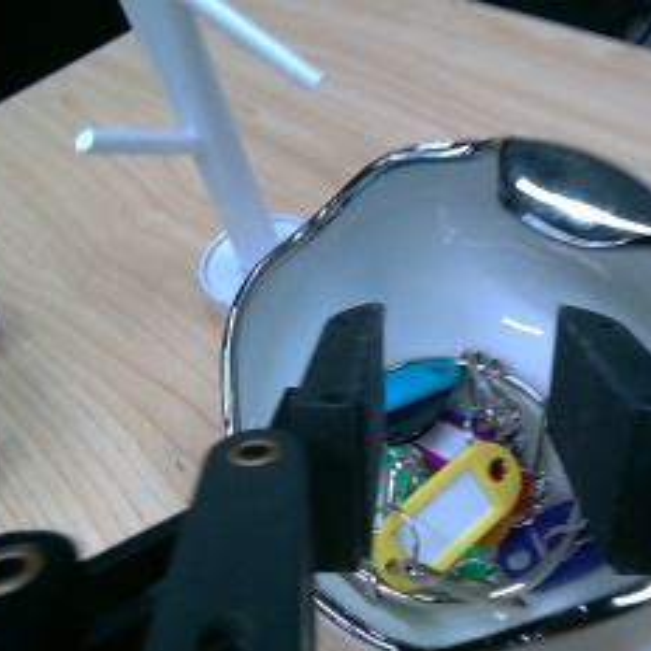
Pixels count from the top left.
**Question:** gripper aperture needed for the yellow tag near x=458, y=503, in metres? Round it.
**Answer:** Around 0.02 metres

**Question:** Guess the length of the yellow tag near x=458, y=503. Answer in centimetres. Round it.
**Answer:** Around 5 centimetres

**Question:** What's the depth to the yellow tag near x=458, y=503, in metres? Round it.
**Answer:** Around 0.16 metres

